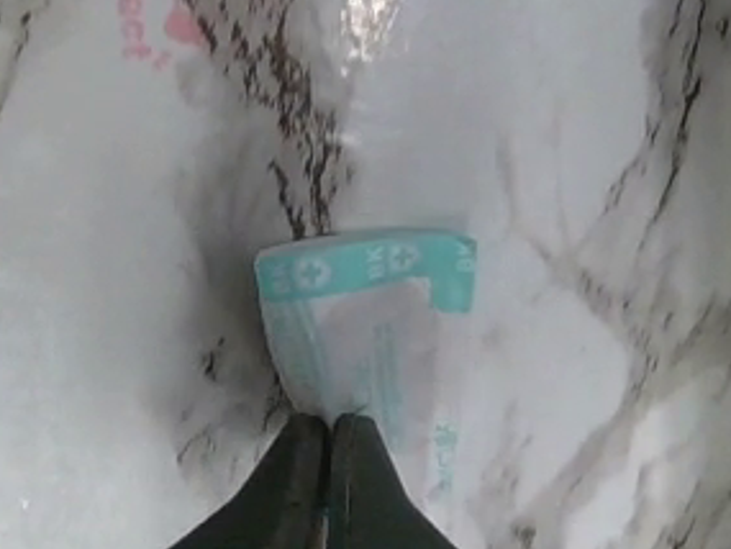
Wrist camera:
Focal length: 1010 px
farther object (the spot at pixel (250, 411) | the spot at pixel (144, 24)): The spot at pixel (250, 411)
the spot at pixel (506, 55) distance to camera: 13.9 cm
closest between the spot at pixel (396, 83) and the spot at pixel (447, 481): The spot at pixel (396, 83)
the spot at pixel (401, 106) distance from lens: 13.9 cm
